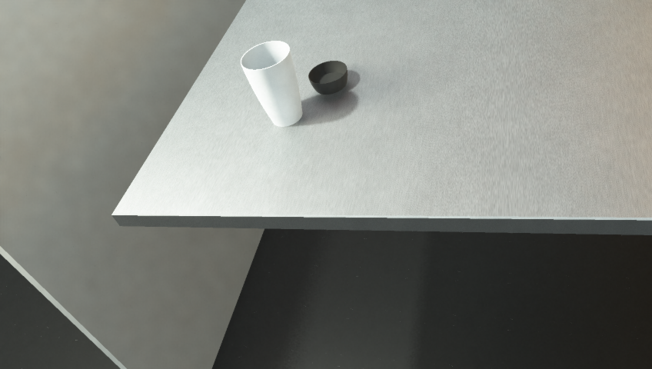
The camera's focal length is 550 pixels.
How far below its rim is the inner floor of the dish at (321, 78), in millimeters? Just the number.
21

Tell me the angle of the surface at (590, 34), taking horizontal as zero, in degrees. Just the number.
0

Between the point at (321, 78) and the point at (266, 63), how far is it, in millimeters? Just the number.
118

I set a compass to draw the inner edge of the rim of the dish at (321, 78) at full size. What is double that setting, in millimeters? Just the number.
65

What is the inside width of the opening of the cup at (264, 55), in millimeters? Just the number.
75

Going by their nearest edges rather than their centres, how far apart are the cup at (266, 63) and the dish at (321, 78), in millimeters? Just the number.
36

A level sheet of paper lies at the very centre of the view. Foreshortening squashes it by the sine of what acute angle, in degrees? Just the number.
43

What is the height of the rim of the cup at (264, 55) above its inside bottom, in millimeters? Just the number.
117

